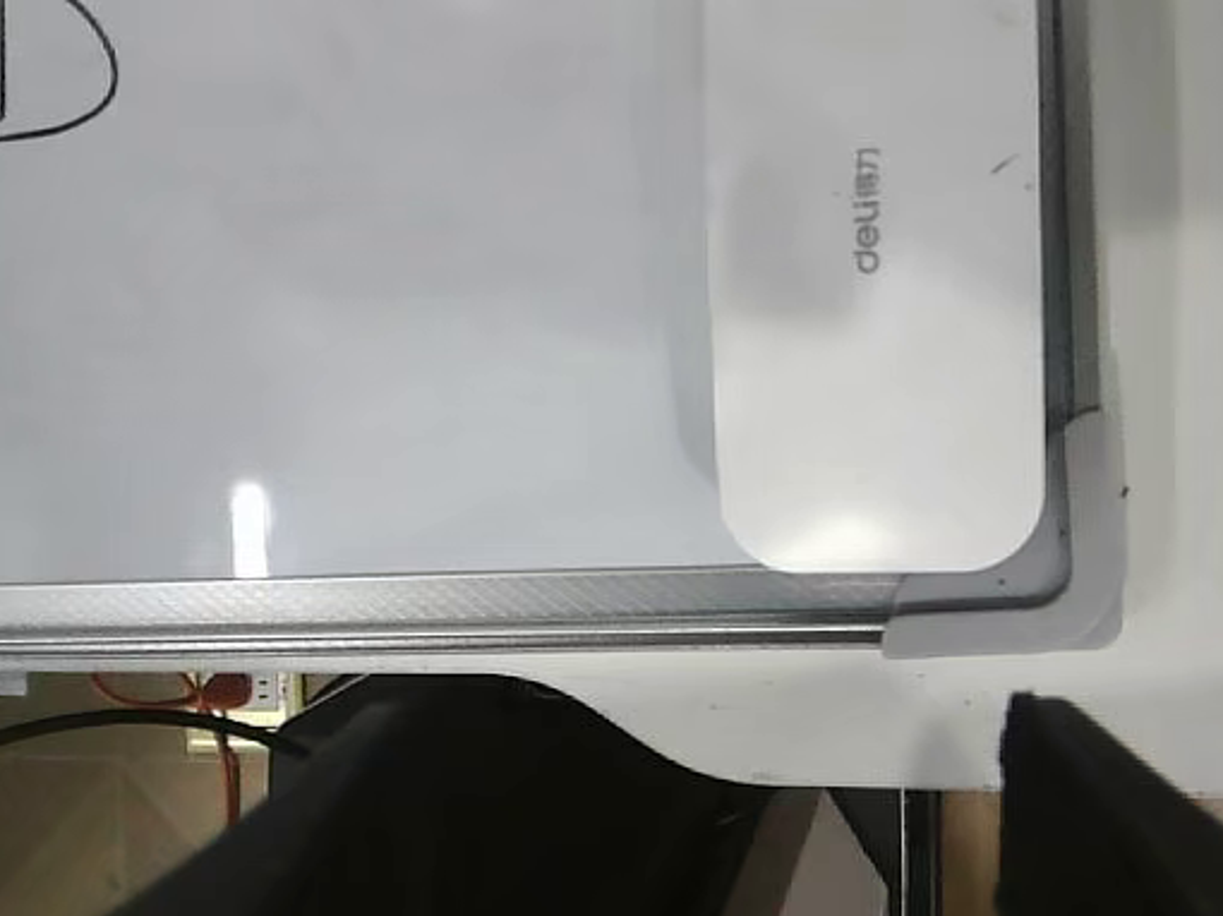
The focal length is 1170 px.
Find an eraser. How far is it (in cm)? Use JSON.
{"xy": [883, 315], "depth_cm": 21.6}
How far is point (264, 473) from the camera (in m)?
0.278
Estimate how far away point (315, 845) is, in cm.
9.0
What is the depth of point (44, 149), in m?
0.287
